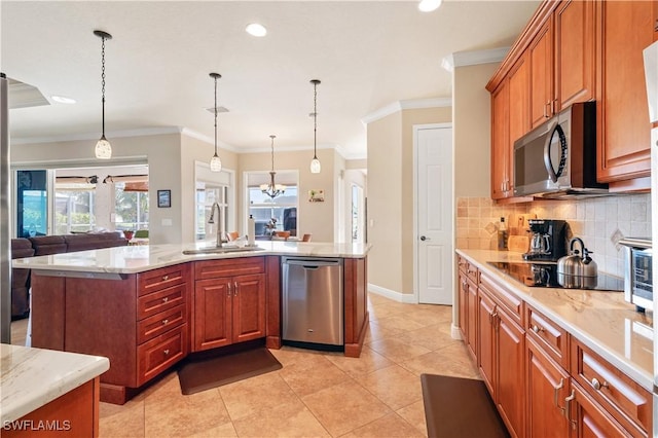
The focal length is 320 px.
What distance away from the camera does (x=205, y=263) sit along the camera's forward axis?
2707mm

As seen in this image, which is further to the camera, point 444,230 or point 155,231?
point 155,231

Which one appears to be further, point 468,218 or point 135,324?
point 468,218

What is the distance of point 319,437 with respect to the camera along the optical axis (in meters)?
1.78

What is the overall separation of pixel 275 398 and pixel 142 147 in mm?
5447

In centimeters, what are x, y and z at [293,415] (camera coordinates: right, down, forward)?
(-22, 122, 198)

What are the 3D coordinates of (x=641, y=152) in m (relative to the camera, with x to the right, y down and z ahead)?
(1.16, -0.25, 1.18)

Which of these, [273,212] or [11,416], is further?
[273,212]

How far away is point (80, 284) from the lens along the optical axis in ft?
7.18

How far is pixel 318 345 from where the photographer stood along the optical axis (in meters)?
2.93

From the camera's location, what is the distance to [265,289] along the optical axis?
297 centimetres

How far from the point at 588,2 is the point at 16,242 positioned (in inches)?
214

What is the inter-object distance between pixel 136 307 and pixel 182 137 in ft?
14.4

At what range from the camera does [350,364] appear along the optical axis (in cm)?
266

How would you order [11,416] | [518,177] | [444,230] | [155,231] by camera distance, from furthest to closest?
[155,231] → [444,230] → [518,177] → [11,416]

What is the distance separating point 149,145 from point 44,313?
14.2ft

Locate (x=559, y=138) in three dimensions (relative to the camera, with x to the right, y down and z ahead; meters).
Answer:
(1.18, -0.41, 1.63)

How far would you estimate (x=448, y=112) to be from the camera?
14.2ft

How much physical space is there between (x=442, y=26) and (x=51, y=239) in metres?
5.13

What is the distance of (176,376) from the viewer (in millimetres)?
2457

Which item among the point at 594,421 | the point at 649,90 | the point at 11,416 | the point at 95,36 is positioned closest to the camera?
the point at 11,416

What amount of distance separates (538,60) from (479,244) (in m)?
1.65

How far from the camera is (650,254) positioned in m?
1.09
